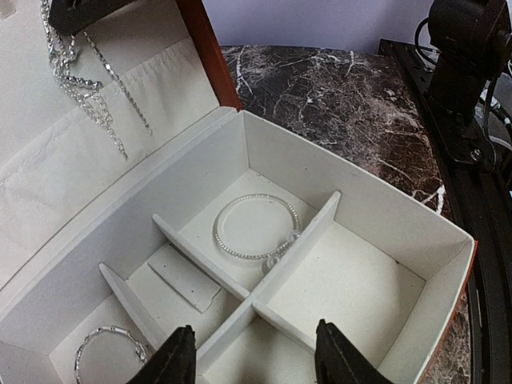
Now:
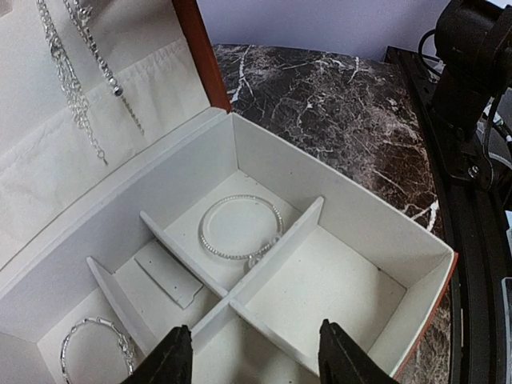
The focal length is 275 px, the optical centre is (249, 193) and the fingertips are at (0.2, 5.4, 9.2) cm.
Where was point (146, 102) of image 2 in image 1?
[154, 102]
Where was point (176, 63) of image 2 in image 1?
[183, 63]
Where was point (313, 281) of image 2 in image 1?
[332, 277]
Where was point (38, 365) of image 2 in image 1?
[51, 378]
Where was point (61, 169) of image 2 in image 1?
[70, 173]
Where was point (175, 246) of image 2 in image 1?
[191, 247]
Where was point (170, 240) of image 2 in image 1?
[186, 242]
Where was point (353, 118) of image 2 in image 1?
[353, 110]
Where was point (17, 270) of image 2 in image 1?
[26, 280]
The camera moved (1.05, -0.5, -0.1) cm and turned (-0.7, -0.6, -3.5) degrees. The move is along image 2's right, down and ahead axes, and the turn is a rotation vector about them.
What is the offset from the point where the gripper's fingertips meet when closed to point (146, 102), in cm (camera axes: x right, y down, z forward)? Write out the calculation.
Same point in image 1: (154, 102)
Lens distortion: too large to triangulate
Estimated depth ~ 15.9 cm
Right of the camera ~ -6.5 cm
Down from the camera ~ -5.7 cm
From the fingertips = (right, down, depth) - fingertips = (-6.5, -5.7, 15.9) - (0.2, 5.4, 9.2) = (-6.7, -11.1, 6.7) cm
Between the fingers? no
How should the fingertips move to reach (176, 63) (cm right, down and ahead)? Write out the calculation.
Same point in image 1: (183, 63)
Lens distortion: large, but it mostly cancels out here
With the camera's turn undone = (183, 63) rotated by (0.7, 0.6, 3.5) degrees = (194, 55)
Parallax in x = 194 - 176 = 18 px
Pixels from centre = 194 - 249 = -55 px
Depth = (focal length * move right - pixels from centre * move ahead) / parallax = (275 * 1.05 - (-55) * (-0.1)) / 18 = (288.75 - 5.5) / 18 = 283.25 / 18 = 15.7 cm
Right of the camera ~ -4.6 cm
Down from the camera ~ -8.2 cm
From the fingertips = (right, down, depth) - fingertips = (-4.6, -8.2, 15.7) - (0.2, 5.4, 9.2) = (-4.8, -13.6, 6.5) cm
Between the fingers? no
